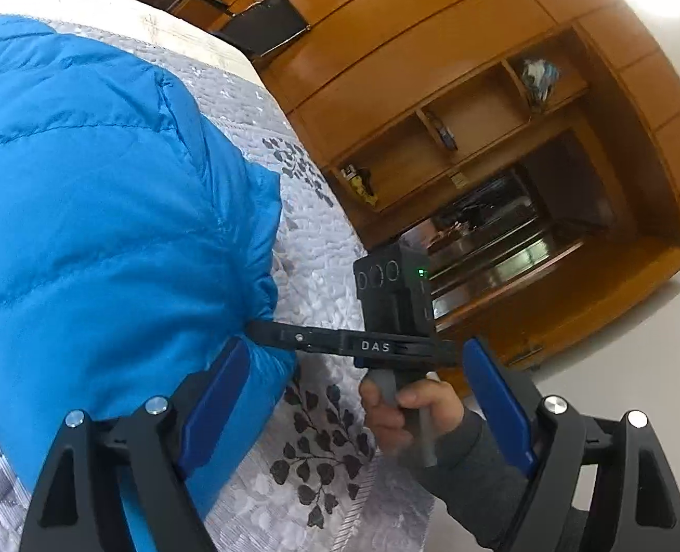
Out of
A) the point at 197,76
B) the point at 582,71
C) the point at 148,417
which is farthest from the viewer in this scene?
the point at 582,71

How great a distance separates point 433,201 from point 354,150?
0.650 m

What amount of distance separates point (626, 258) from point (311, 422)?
172.6 cm

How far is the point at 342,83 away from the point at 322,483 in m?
1.570

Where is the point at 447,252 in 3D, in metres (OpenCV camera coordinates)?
(1.352, -0.283, 3.844)

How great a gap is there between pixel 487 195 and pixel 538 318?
250.1 cm

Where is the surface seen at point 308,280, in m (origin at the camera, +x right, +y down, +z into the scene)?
(-0.042, 0.007, 0.419)

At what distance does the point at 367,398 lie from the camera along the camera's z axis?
0.857 ft

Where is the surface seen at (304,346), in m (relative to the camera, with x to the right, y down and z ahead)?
(-0.025, 0.049, 0.218)

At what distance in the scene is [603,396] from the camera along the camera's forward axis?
79.7 centimetres

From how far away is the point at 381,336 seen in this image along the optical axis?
0.684ft

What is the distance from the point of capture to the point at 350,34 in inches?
49.51

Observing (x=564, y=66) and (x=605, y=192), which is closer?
(x=564, y=66)

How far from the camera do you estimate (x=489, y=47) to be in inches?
41.73

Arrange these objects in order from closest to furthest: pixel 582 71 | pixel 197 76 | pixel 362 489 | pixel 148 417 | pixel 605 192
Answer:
pixel 148 417
pixel 362 489
pixel 197 76
pixel 582 71
pixel 605 192

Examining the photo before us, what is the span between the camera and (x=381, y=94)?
4.286 ft

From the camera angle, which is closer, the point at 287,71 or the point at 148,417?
the point at 148,417

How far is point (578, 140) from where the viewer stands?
148.0 cm

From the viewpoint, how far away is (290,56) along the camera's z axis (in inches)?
54.81

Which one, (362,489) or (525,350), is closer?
(362,489)

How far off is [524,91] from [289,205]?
1353 millimetres

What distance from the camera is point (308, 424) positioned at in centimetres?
29.1

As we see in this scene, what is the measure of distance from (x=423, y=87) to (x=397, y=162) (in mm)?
456
